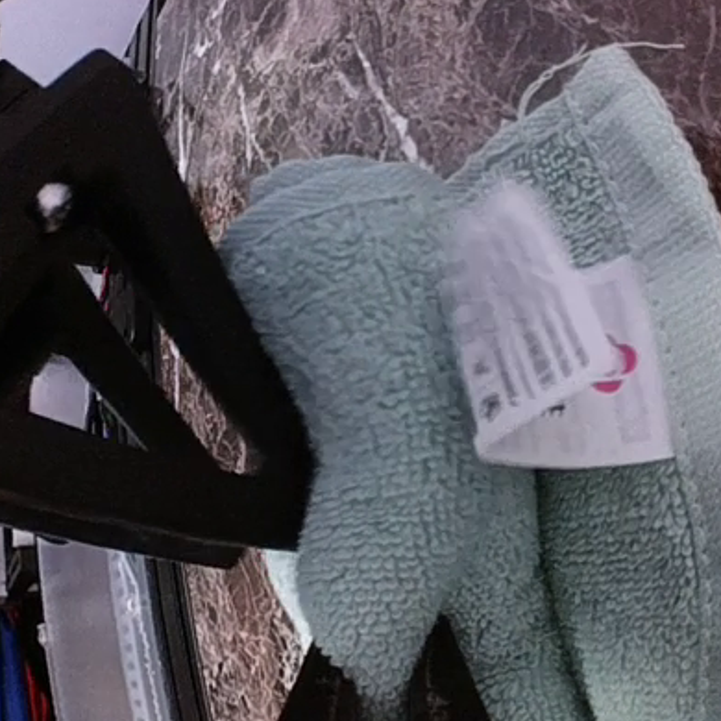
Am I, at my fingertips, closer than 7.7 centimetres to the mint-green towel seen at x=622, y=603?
yes
